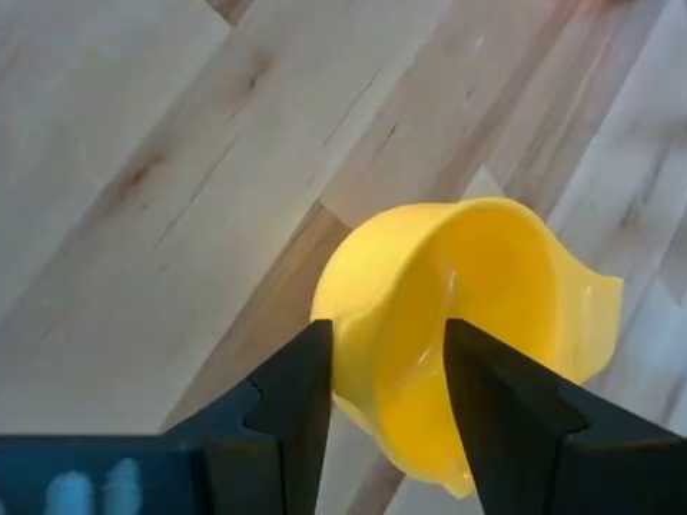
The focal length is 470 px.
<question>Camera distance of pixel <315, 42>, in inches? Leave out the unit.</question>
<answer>4.9</answer>
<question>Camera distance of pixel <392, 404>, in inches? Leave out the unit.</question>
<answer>4.8</answer>
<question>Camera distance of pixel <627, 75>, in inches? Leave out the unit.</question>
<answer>7.9</answer>
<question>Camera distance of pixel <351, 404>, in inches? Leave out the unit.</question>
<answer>4.0</answer>
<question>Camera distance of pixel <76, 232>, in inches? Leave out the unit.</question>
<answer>4.1</answer>
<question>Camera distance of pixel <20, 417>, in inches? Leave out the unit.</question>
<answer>4.0</answer>
